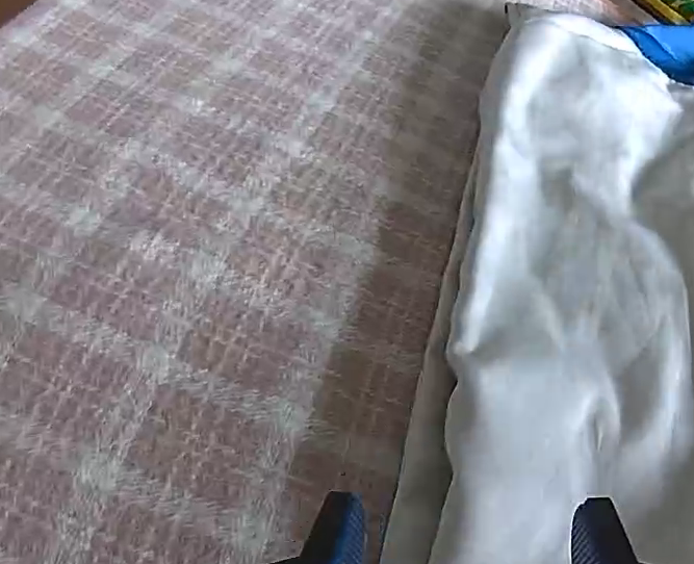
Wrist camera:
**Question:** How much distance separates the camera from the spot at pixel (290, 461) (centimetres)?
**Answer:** Around 19.2 centimetres.

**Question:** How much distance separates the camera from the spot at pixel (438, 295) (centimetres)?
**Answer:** Around 25.4 centimetres.

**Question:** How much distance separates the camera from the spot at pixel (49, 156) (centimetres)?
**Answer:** Around 23.3 centimetres.

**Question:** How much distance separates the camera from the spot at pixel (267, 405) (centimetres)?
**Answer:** Around 20.1 centimetres.

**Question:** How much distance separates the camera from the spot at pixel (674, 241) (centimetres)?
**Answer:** Around 30.9 centimetres.

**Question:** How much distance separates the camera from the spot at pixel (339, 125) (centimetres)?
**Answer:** Around 29.4 centimetres.

